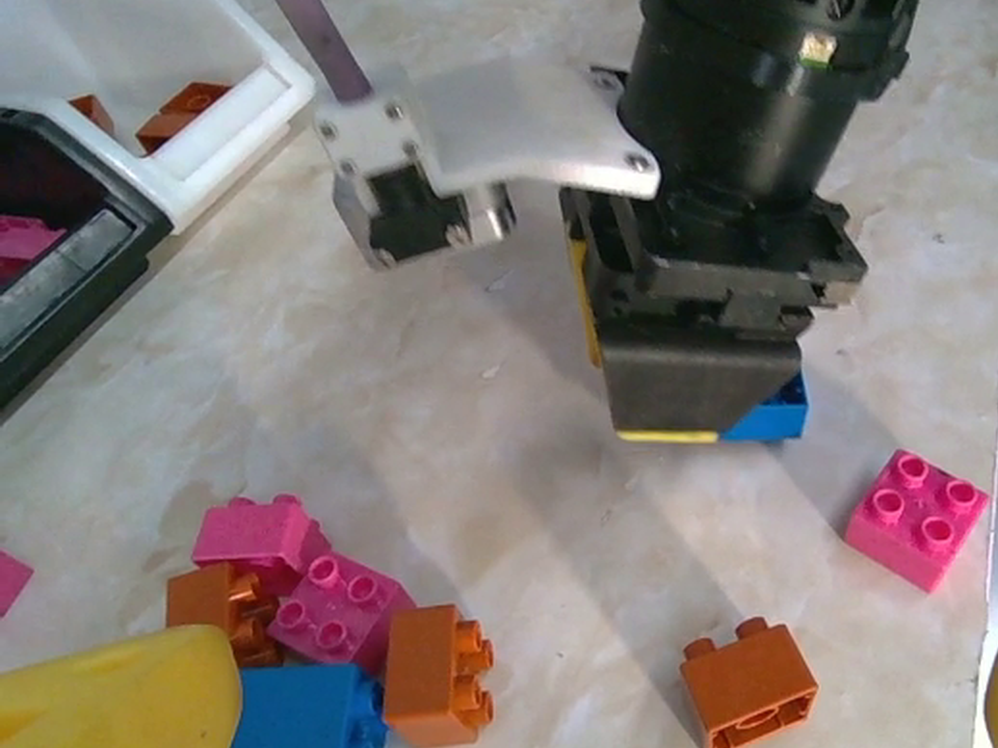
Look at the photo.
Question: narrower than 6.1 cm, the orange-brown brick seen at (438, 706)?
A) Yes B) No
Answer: A

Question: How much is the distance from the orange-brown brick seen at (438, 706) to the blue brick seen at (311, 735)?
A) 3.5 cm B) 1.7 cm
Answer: A

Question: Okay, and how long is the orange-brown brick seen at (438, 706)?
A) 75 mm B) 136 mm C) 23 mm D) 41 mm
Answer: D

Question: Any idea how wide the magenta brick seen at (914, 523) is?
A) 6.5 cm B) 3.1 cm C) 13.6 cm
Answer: B

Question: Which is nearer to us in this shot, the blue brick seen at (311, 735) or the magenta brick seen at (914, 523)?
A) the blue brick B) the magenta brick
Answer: A

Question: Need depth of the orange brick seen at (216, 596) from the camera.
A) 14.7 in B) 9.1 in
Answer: B

